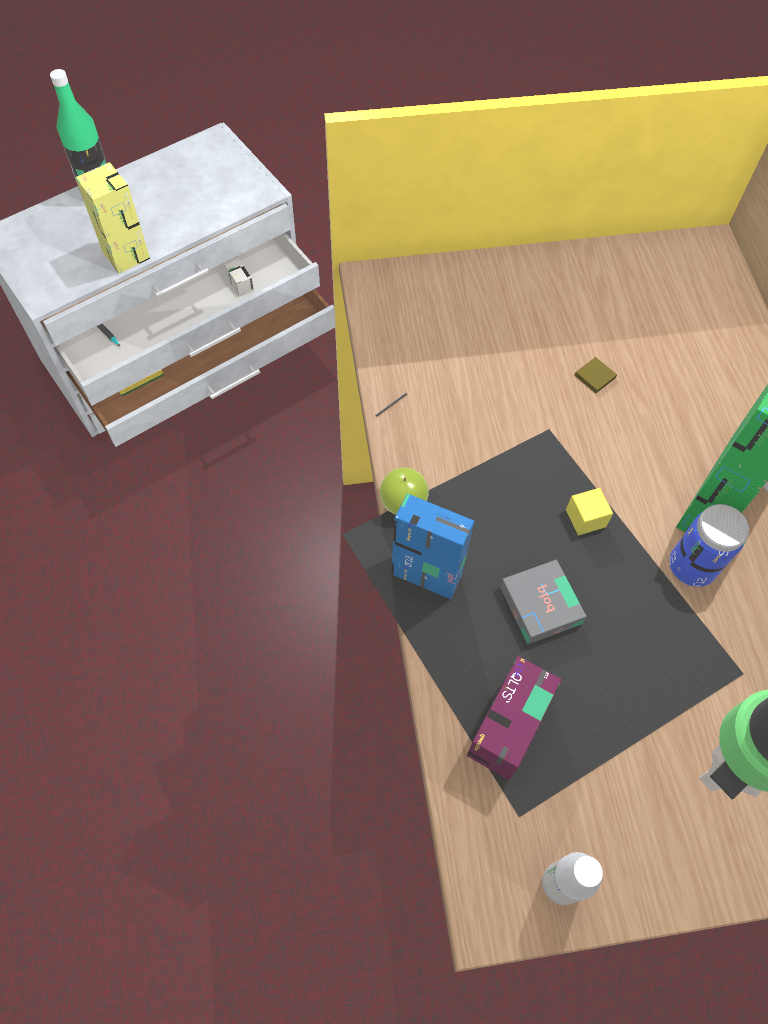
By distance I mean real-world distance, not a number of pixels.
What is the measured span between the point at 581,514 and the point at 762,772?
23.54 inches

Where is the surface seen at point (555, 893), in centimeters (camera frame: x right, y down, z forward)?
(19.2, 42.8, 97.8)

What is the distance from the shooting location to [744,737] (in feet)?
2.13

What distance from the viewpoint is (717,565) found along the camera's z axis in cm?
114.0

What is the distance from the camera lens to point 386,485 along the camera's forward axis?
121.2cm

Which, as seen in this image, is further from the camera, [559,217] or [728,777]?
[559,217]

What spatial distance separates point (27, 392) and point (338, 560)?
94.6 centimetres

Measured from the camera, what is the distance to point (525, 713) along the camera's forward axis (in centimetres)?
104.4

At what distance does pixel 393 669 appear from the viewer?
6.337 ft

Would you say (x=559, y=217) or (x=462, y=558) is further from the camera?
(x=559, y=217)

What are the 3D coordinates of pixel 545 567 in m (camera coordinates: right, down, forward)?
(0.220, 0.076, 1.185)

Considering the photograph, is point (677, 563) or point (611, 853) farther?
point (677, 563)

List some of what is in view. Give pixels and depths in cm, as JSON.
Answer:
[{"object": "block", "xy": [589, 511], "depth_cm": 121.1}, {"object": "bottle", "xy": [572, 878], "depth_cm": 92.0}]

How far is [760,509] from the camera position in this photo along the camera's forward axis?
1268 millimetres

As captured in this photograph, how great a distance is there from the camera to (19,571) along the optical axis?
2.03 meters

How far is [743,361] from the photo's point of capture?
54.89 inches

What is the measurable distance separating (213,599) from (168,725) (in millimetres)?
299

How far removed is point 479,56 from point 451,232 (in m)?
1.84
